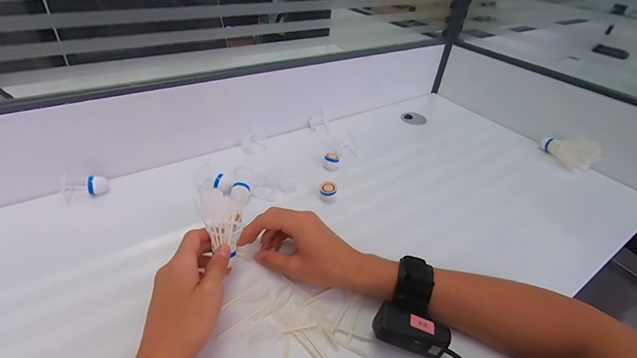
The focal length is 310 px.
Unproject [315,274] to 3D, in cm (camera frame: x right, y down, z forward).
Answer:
(-0.4, 10.5, 33.9)

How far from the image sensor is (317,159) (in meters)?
0.572

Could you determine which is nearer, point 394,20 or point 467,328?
point 467,328

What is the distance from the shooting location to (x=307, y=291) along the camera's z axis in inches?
14.19

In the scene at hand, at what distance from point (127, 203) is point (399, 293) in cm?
41.9

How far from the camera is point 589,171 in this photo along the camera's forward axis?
592mm

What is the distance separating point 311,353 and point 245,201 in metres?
0.239

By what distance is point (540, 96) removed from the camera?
648mm

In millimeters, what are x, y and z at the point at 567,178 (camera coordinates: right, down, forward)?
(481, -1, 600)

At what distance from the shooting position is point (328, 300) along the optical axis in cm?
35.5

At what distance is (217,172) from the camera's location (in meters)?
0.504

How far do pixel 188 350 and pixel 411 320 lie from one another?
0.666 feet

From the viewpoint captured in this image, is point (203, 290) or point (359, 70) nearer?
point (203, 290)

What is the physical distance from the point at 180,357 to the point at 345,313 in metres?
0.167

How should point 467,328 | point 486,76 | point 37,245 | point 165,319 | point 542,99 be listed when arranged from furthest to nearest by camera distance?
point 486,76
point 542,99
point 37,245
point 467,328
point 165,319

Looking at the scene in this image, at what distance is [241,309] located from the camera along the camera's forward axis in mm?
342

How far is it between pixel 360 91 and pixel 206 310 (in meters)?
0.969

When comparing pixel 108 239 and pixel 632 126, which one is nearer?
pixel 108 239

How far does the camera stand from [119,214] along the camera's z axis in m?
0.469

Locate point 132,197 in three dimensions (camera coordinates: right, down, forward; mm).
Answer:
(-291, 30, 487)

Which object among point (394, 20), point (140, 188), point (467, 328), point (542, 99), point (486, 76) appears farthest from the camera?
point (394, 20)

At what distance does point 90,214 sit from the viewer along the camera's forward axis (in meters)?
0.454

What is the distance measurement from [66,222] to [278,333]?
34.7cm
